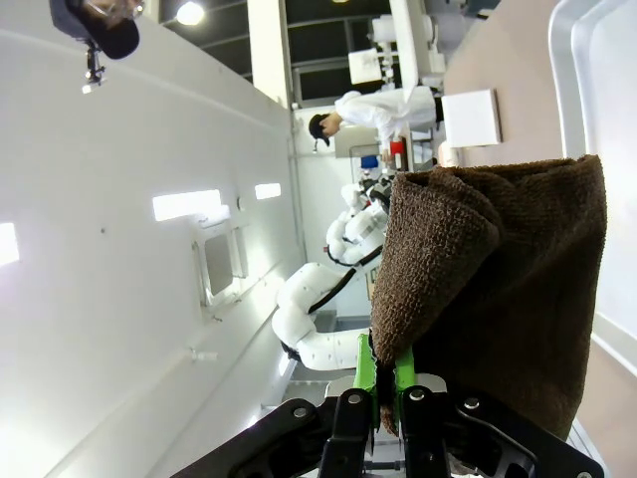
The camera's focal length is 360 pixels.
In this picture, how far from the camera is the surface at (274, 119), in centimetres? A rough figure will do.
Looks like 535 centimetres.
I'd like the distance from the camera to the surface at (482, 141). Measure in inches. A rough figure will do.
24 inches, roughly.
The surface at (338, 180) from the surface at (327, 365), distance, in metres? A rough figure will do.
5.34 metres or so.
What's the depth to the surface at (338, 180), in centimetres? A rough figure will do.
It's about 612 centimetres away.
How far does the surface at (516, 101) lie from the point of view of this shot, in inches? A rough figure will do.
Maybe 19 inches.
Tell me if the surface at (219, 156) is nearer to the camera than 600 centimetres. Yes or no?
Yes
